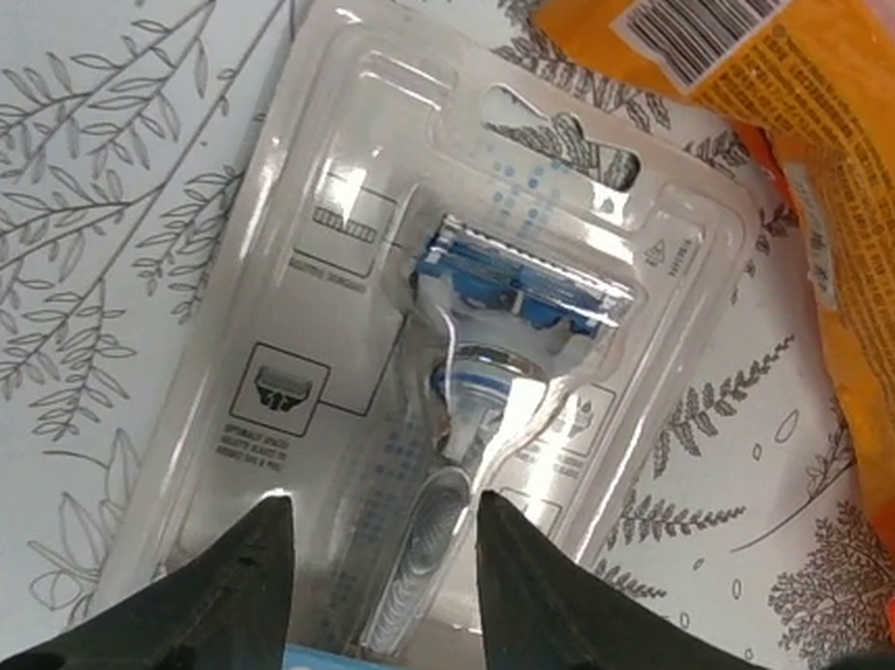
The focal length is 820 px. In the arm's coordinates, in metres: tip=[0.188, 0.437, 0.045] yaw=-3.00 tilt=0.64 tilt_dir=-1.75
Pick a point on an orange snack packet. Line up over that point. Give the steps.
Orange snack packet: at (829, 23)
Spot straight below the gripper: (358, 466)
Error right in the picture ≈ 0.072 m
Error up in the picture ≈ 0.084 m
Picture right, in the arm's axes = (cos(yaw), sin(yaw)) = (cos(-3.00), sin(-3.00)) = (-0.990, -0.141)
Picture up, in the arm's axes = (-sin(yaw), cos(yaw)) = (0.141, -0.990)
Move = error right × picture right + error up × picture up = 0.072 × (-0.990, -0.141) + 0.084 × (0.141, -0.990) = (-0.059, -0.093) m
New position = tip + move = (0.188, 0.437) + (-0.059, -0.093) = (0.129, 0.344) m
Distance to move = √((-0.059)² + (-0.093)²) = 0.110 m
Lined up to begin with (within 0.02 m)? 0.110 ≥ 0.02, so no
